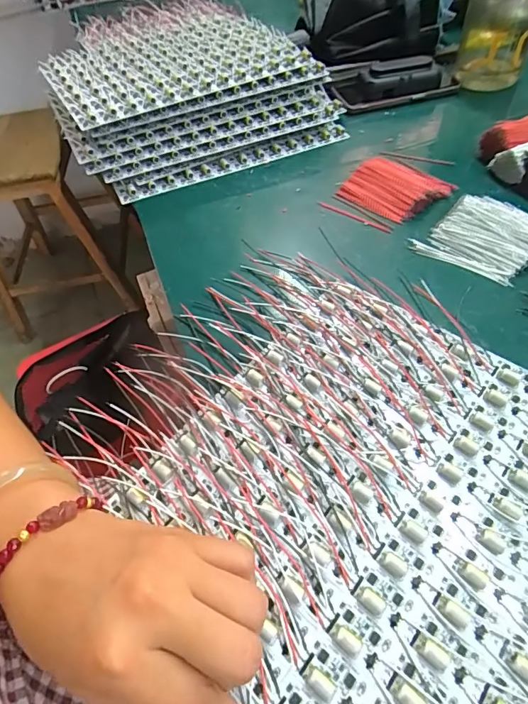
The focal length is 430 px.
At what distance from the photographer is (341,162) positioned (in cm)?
49.7

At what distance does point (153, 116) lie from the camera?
474mm

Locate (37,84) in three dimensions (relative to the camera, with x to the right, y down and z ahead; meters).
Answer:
(-0.586, -0.695, 1.112)

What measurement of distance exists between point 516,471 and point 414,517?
0.230 ft

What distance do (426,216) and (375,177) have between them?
0.072 m

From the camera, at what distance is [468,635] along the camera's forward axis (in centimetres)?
21.5

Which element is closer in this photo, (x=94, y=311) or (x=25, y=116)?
(x=25, y=116)

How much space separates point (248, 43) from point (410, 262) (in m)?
0.388

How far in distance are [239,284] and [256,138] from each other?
23.3 centimetres

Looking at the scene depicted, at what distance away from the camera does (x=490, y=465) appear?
0.267m

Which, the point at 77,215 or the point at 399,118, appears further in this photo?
the point at 77,215

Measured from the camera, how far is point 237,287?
14.65 inches

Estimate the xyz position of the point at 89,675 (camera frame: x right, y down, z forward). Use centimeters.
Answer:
(-6.5, 12.0, 15.9)

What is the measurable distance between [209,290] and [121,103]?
0.271m

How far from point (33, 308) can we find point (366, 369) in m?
1.309

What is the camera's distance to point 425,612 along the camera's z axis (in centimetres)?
22.3

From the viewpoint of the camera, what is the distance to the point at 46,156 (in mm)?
1016

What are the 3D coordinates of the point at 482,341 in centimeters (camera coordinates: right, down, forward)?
(16.7, -0.8, 32.6)

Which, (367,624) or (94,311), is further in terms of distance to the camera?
(94,311)

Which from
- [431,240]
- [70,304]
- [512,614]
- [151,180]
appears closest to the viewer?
[512,614]

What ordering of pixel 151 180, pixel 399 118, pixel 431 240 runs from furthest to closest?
pixel 399 118 → pixel 151 180 → pixel 431 240

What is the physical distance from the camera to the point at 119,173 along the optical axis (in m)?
0.474

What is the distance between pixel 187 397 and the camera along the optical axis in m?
0.306
